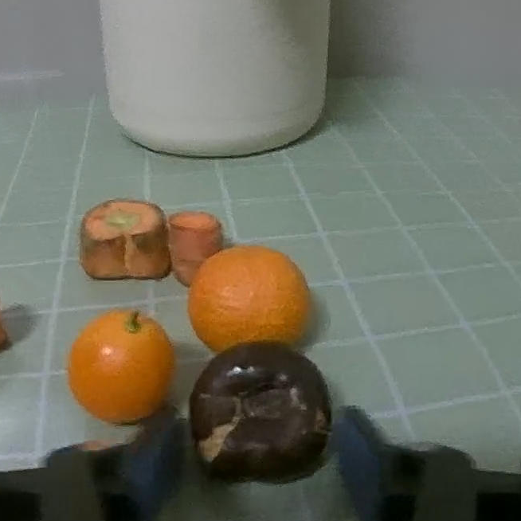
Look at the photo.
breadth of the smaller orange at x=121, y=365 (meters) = 0.031
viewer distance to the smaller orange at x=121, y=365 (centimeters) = 15.7
